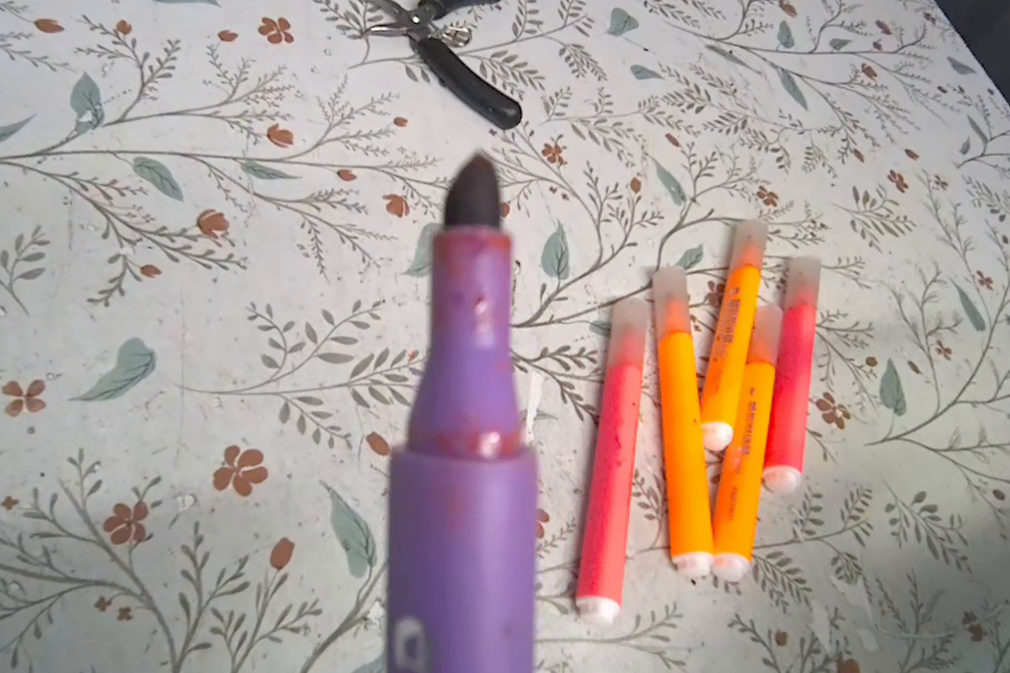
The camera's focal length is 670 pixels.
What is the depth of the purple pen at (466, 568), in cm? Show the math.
Real size: about 1.3 cm
Endpoints: (390, 568), (534, 569)
Size in the image = sqrt((534 - 390)^2 + (569 - 568)^2) = 144 px
Depth = focal length * real size / size in the image = 670 * 1.3 / 144 = 6.0 cm
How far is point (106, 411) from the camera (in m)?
0.22
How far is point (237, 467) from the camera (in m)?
0.22
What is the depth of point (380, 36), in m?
0.33
